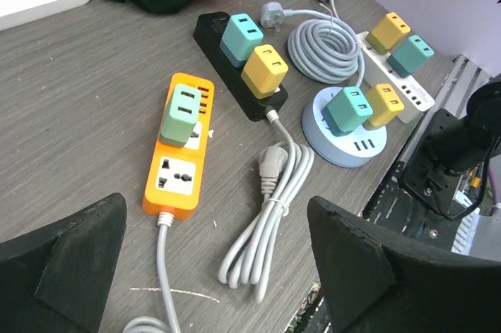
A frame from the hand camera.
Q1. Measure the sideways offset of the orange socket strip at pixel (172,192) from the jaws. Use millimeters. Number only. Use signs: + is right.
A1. -41

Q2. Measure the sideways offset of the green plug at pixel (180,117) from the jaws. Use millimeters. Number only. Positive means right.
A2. -32

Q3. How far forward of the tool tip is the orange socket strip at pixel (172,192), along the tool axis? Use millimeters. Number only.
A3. 76

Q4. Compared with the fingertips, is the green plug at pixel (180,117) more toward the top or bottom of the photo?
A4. Top

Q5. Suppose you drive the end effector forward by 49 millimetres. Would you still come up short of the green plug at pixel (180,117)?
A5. Yep

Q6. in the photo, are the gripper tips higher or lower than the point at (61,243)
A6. Higher

